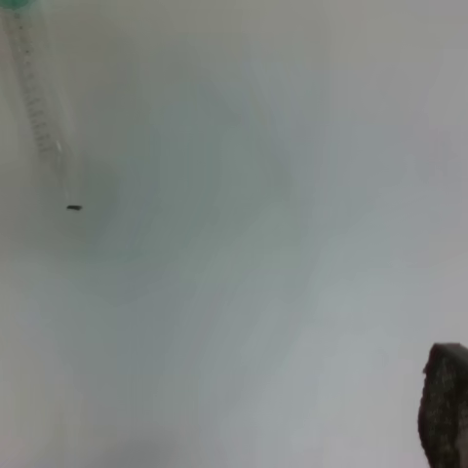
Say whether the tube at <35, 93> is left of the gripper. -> yes
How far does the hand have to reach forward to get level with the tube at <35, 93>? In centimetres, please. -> 23.7
